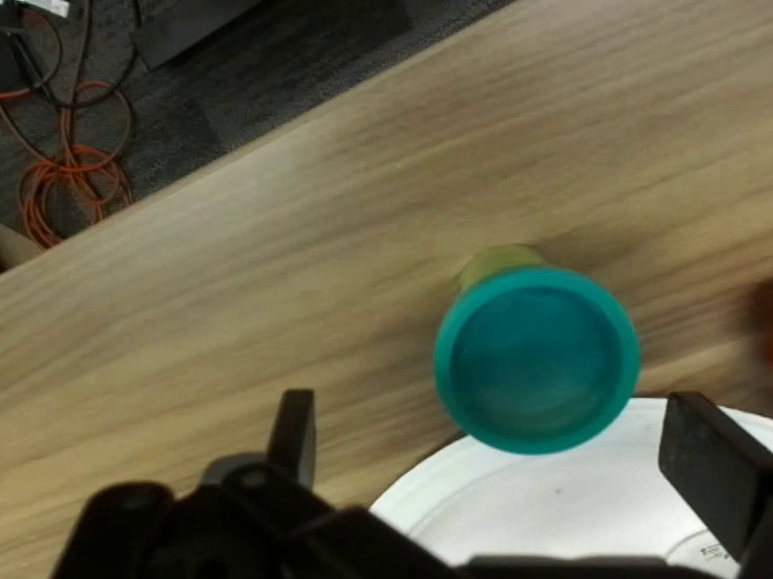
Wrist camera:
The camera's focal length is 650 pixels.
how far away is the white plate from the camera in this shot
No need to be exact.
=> 239 millimeters
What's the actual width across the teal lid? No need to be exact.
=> 50 millimeters
